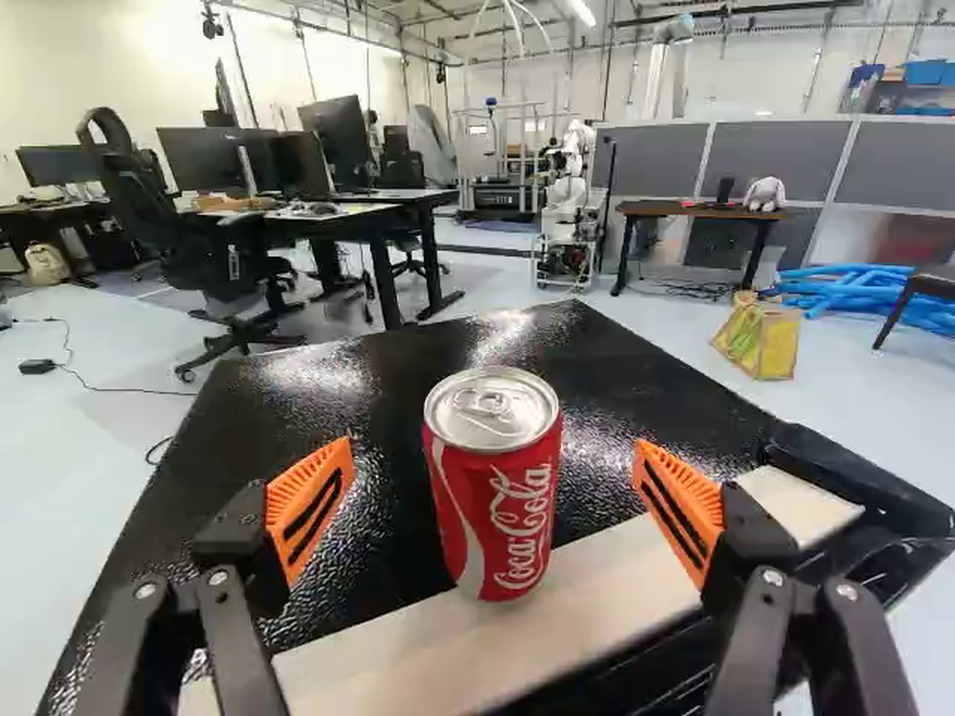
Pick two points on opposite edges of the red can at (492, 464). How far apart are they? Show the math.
Real size ≈ 11.2 cm
Edge pixels: (492, 367), (492, 601)
Size in pixels = 601 - 367 = 234 px
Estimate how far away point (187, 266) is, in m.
1.627
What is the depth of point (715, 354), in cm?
200.8
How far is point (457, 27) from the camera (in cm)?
597.9
